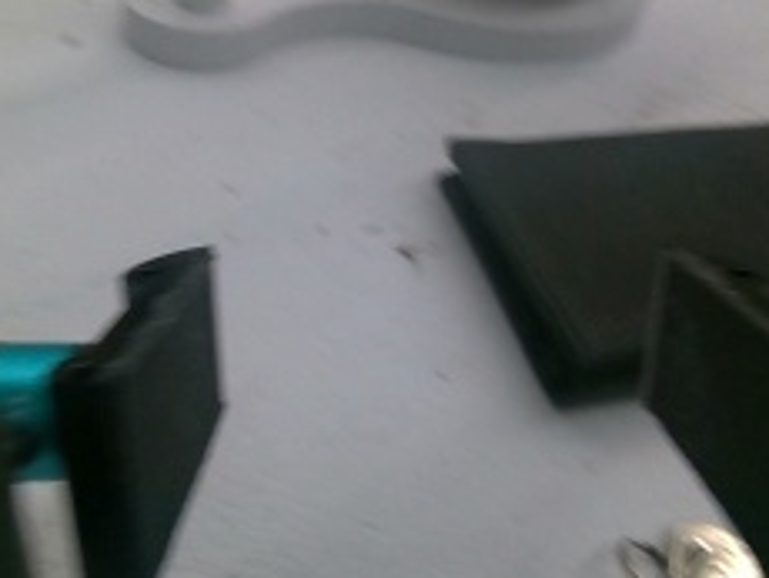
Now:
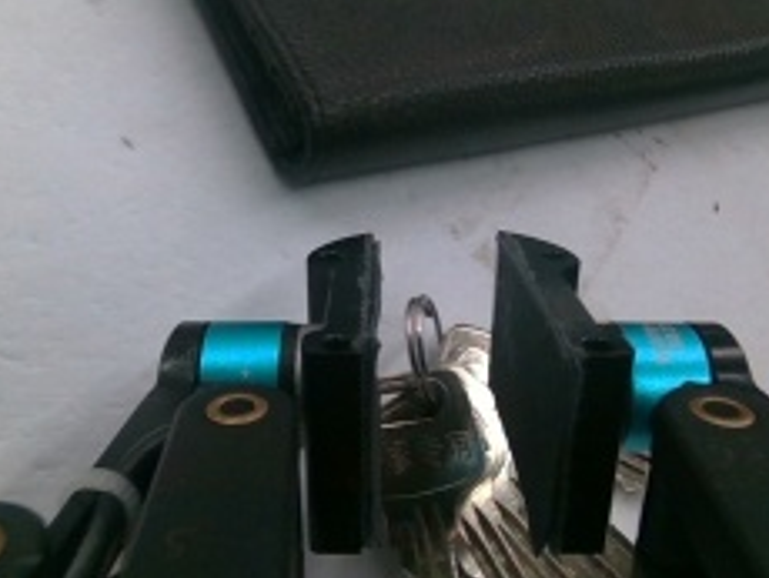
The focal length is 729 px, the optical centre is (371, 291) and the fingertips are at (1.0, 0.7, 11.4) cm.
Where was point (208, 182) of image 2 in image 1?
[499, 404]
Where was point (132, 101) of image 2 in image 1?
[445, 345]
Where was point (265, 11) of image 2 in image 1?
[539, 277]
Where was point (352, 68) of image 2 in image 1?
[606, 319]
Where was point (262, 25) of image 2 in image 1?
[536, 288]
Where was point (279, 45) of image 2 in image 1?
[550, 303]
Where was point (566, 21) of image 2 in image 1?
out of view
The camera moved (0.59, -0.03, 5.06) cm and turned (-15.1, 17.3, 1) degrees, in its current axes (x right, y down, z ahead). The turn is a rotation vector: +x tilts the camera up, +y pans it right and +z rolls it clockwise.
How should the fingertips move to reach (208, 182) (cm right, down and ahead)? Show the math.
Match in image 1: (499, 404)
Lens distortion: small
Corrected for the turn = (499, 404) rotated by (15.1, -17.3, -1) degrees = (276, 209)
Shift in x = 276 - 208 = 68 px
Pixels from centre = 276 - 371 = -95 px
Depth = (focal length * move right - pixels from centre * move ahead) / shift = (729 * 0.59 - (-95) * 5.06) / 68 = (430.11 - (-480.7)) / 68 = 910.81 / 68 = 13.4 cm
Right of the camera = (x - centre x) * depth / focal length = (208 - 371) * 13.4 / 729 = -3.0 cm
Down from the camera = (y - centre y) * depth / focal length = (182 - 291) * 13.4 / 729 = -2.0 cm
From the fingertips = (right, down, depth) - fingertips = (-3.0, -2.0, 13.4) - (1.0, 0.7, 11.4) = (-4.0, -2.7, 2.0) cm
Between the fingers? no
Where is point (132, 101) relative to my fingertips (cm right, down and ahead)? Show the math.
Match in image 1: (445, 345)
Lens distortion: small
Corrected for the turn = (445, 345) rotated by (15.1, -17.3, -1) degrees = (220, 150)
Shift in x = 220 - 132 = 88 px
Pixels from centre = 220 - 371 = -151 px
Depth = (focal length * move right - pixels from centre * move ahead) / shift = (729 * 0.59 - (-151) * 5.06) / 88 = (430.11 - (-764.06)) / 88 = 1194.17 / 88 = 13.6 cm
Right of the camera = (x - centre x) * depth / focal length = (132 - 371) * 13.6 / 729 = -4.5 cm
Down from the camera = (y - centre y) * depth / focal length = (101 - 291) * 13.6 / 729 = -3.5 cm
From the fingertips = (right, down, depth) - fingertips = (-4.5, -3.5, 13.6) - (1.0, 0.7, 11.4) = (-5.5, -4.2, 2.2) cm
Between the fingers? no
